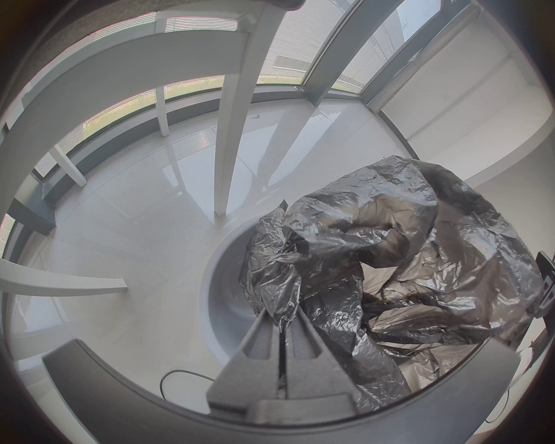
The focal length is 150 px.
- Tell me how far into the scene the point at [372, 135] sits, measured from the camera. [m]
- 1.172 m
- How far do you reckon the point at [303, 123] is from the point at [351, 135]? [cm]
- 47.9 cm
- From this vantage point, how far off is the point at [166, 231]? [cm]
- 33.6 cm
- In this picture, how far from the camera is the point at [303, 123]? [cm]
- 72.7 cm
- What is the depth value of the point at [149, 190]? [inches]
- 13.5 in
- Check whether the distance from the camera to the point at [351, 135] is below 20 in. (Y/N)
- N
